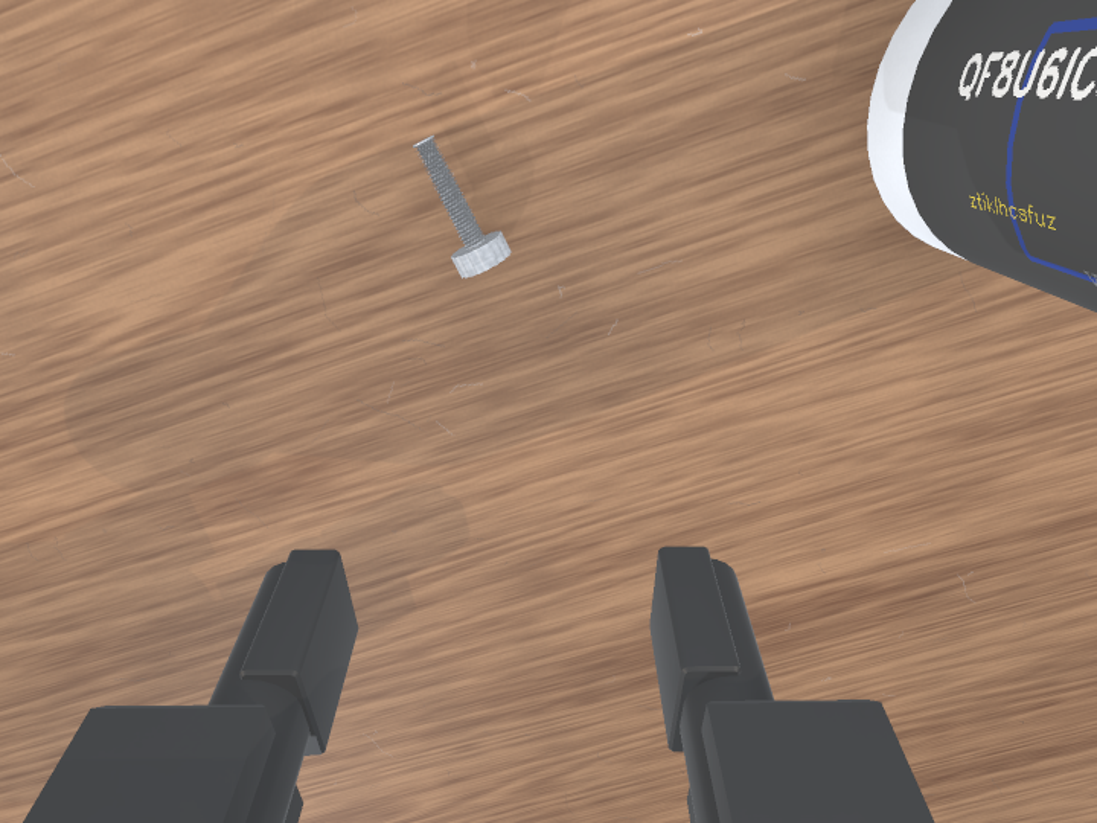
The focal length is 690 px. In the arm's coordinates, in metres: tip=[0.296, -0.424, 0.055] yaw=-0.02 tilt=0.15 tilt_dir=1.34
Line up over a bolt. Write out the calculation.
Bolt: pixel (476, 243)
Where the gripper would land: (507, 444)
Offset right in the picture ≈ -0.005 m
Offset up in the picture ≈ 0.051 m
Picture right, in the arm's axes = (cos(yaw), sin(yaw)) = (cos(-0.02), sin(-0.02)) = (1.000, -0.020)
Picture up, in the arm's axes = (-sin(yaw), cos(yaw)) = (0.020, 1.000)
Move = offset right * picture right + offset up * picture up = -0.005 * (1.000, -0.020) + 0.051 * (0.020, 1.000) = (-0.004, 0.051) m
Target = tip + move = (0.296, -0.424) + (-0.004, 0.051) = (0.292, -0.373) m
Length of the move = sqrt((-0.004)^2 + 0.051^2) = 0.051 m
Lined up before moving (within 0.02 m)? 0.051 >= 0.02, so no
